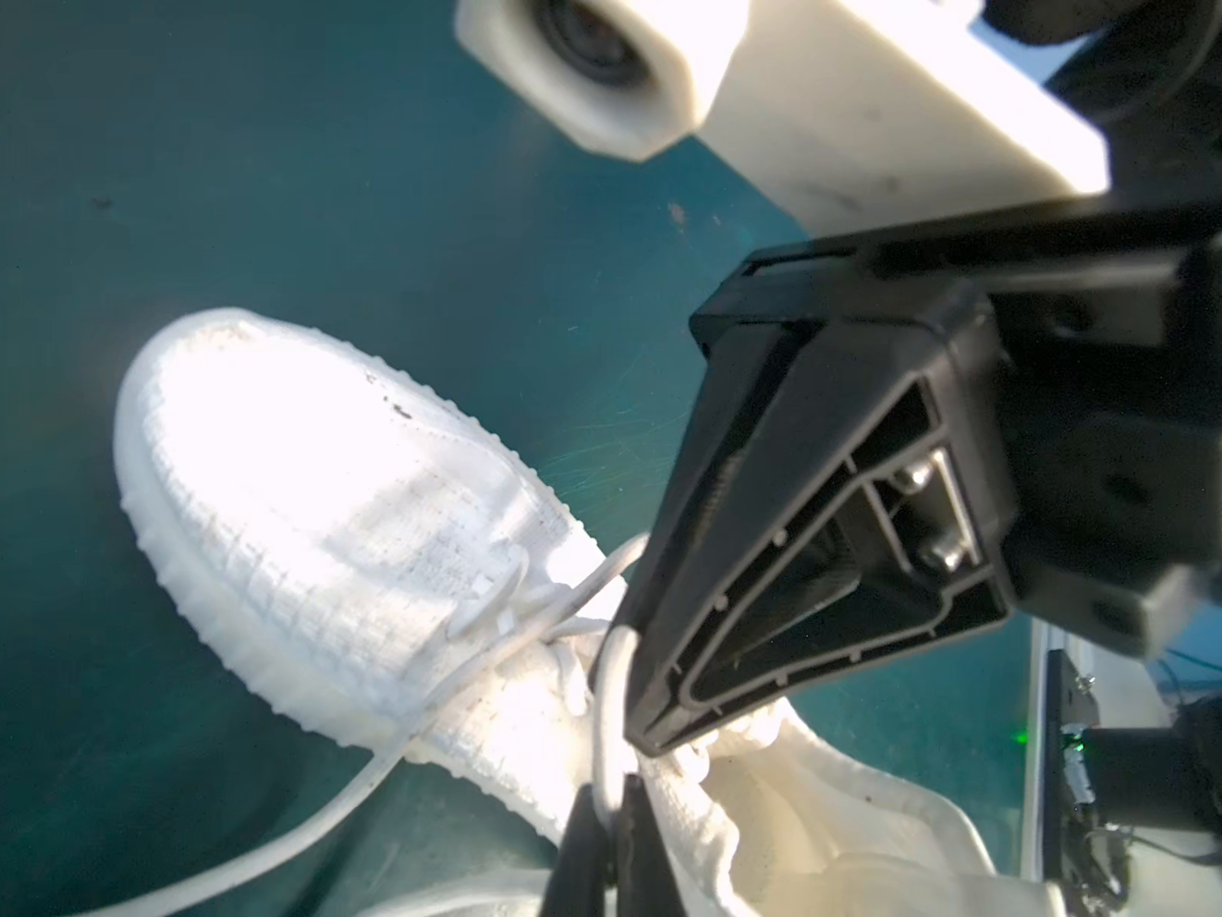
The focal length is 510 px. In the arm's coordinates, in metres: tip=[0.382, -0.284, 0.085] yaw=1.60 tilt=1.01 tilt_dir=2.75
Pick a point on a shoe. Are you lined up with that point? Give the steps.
Shoe: at (328, 491)
Spot straight below the gripper: (529, 787)
Gap right in the image ≈ -0.052 m
Gap up in the image ≈ 0.061 m
Image right, in the arm's axes = (cos(yaw), sin(yaw)) = (cos(1.60), sin(1.60)) = (-0.029, 1.000)
Image up, in the arm's axes = (-sin(yaw), cos(yaw)) = (-1.000, -0.029)
Move = gap right * image right + gap up * image up = -0.052 * (-0.029, 1.000) + 0.061 * (-1.000, -0.029) = (-0.059, -0.054) m
Goal = tip + move = (0.382, -0.284) + (-0.059, -0.054) = (0.323, -0.338) m
Length of the move = sqrt((-0.059)^2 + (-0.054)^2) = 0.080 m
Lined up (within 0.02 m)? 0.080 >= 0.02, so no
